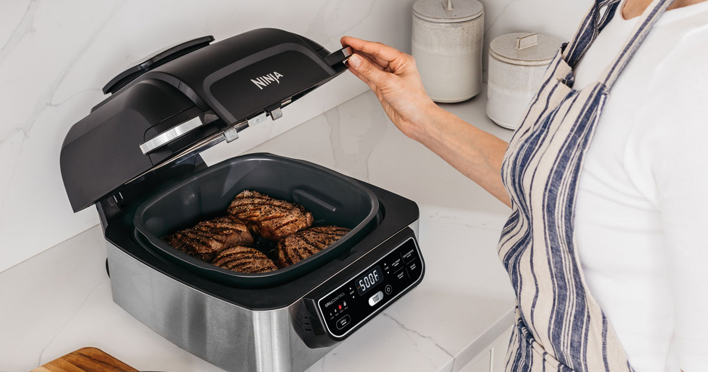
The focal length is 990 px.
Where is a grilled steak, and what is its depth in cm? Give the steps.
Position in the image: (210, 237)
Endpoints: (165, 241), (248, 231)
Size in pixels = √((248 - 165)² + (241 - 231)²) = 84 px
True size ≈ 10.1 cm
Distance = focal length × true size / size in pixels = 990 × 10.1 / 84 = 119.0 cm
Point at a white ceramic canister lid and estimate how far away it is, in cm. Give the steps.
Position in the image: (524, 49)
Endpoints: (489, 48), (557, 49)
Size in pixels = √((557 - 489)² + (49 - 48)²) = 68 px
True size ≈ 10.4 cm
Distance = focal length × true size / size in pixels = 990 × 10.4 / 68 = 151.4 cm
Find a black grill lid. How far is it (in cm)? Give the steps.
Position in the image: (187, 105)
Endpoints: (61, 166), (348, 49)
Size in pixels = √((348 - 61)² + (166 - 49)²) = 310 px
True size ≈ 33.5 cm
Distance = focal length × true size / size in pixels = 990 × 33.5 / 310 = 107.0 cm
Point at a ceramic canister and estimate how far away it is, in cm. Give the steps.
Position in the image: (516, 74)
Endpoints: (496, 123), (533, 33)
Size in pixels = √((533 - 496)² + (123 - 33)²) = 97 px
True size ≈ 14.7 cm
Distance = focal length × true size / size in pixels = 990 × 14.7 / 97 = 150.0 cm
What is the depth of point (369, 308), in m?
1.100
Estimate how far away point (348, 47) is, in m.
1.183
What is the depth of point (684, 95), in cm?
81.6
